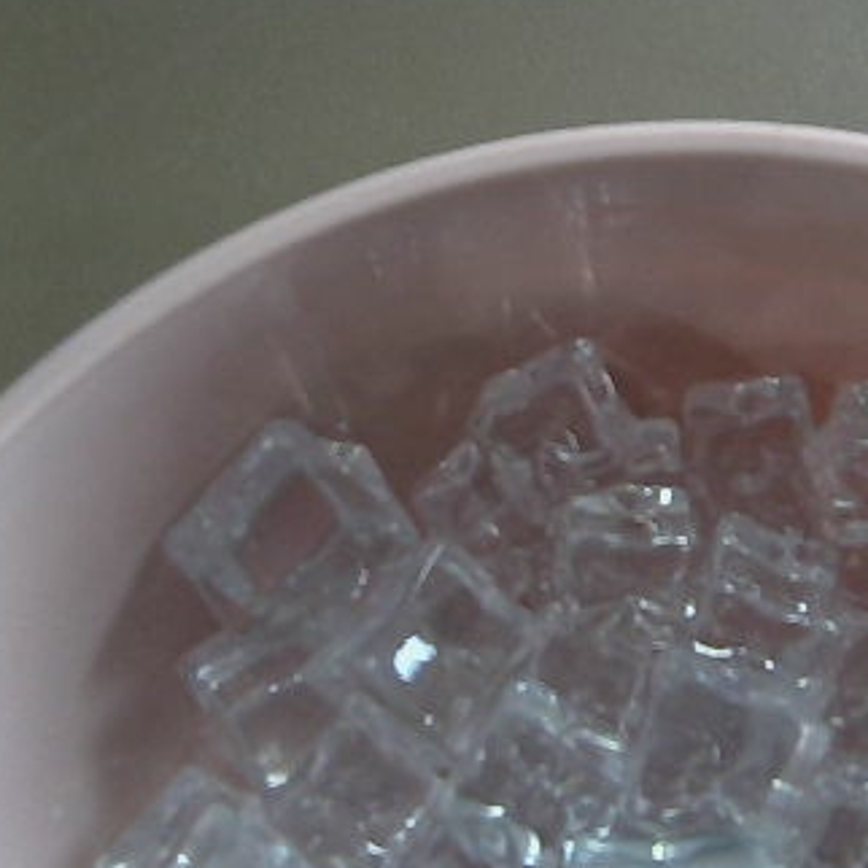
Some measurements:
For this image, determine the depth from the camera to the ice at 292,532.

179 mm

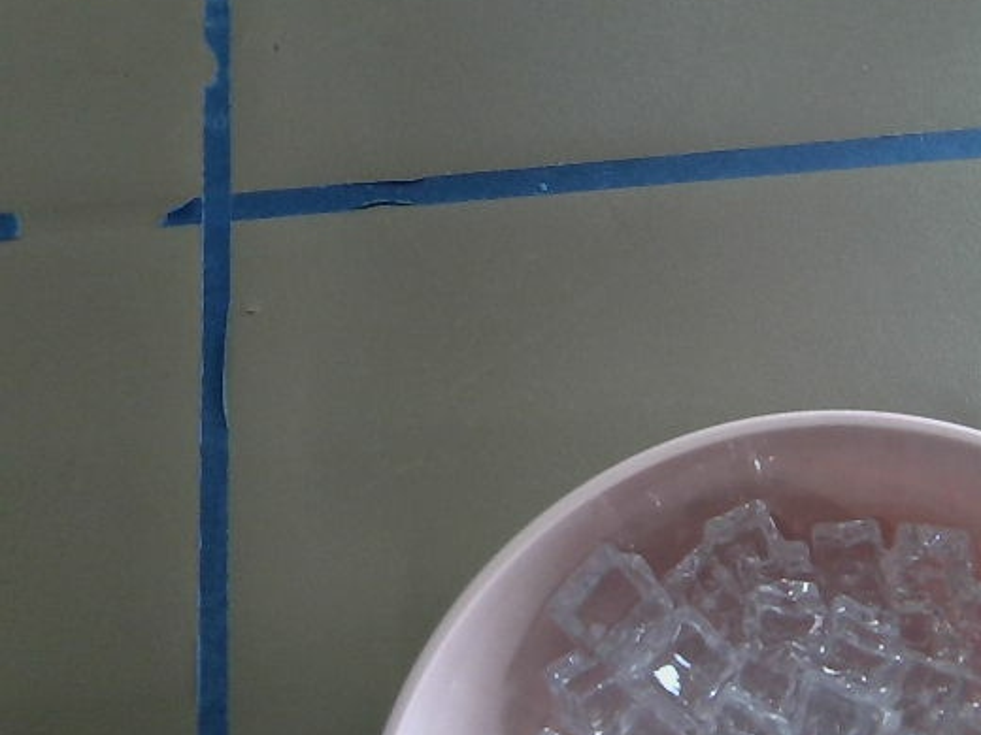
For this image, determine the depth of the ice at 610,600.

239 mm

